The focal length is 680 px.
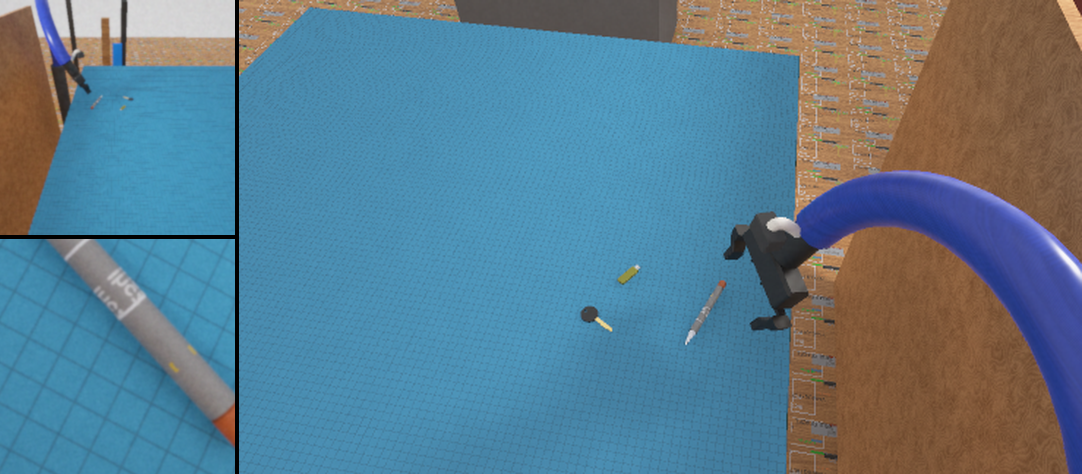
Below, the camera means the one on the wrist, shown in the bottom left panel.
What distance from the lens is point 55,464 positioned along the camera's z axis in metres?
0.21

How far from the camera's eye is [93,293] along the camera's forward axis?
22.0 centimetres

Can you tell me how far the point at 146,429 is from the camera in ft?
0.72

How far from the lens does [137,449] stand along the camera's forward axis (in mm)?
218

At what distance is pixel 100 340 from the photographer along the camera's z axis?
0.717 ft
